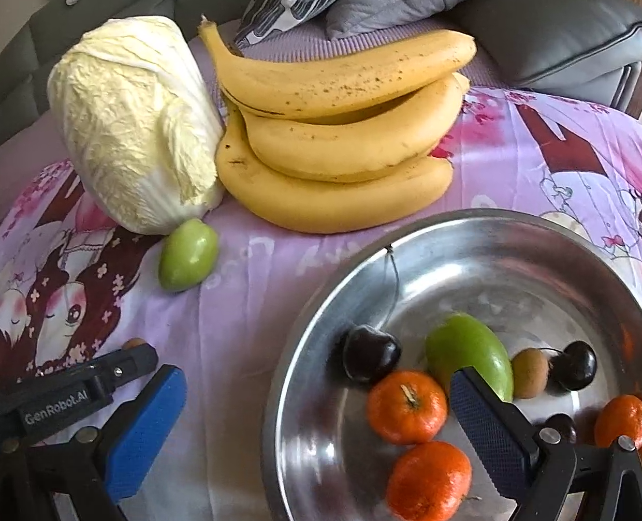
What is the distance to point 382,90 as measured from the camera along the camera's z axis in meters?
0.173

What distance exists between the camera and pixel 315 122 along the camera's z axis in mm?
192

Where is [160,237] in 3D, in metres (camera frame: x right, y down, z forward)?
(-0.136, -0.021, 0.247)

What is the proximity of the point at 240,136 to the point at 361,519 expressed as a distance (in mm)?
242

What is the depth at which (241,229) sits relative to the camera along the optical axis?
0.227 metres

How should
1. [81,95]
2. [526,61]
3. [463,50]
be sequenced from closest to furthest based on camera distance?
1. [81,95]
2. [463,50]
3. [526,61]

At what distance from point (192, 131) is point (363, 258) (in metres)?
0.119

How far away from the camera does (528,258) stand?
0.167 metres

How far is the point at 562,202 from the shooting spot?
200 millimetres

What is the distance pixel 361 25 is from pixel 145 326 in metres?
0.475

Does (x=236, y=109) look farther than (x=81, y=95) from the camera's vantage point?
Yes

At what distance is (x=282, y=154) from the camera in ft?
0.604

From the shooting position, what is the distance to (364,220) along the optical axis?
20.9 centimetres

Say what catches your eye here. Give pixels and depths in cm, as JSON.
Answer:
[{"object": "steel bowl", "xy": [542, 241], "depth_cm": 15.9}]

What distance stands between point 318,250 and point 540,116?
0.293m

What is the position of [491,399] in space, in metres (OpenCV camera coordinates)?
(0.051, 0.041, 0.079)

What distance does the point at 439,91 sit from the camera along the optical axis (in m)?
0.188

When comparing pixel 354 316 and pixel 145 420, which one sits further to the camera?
pixel 354 316
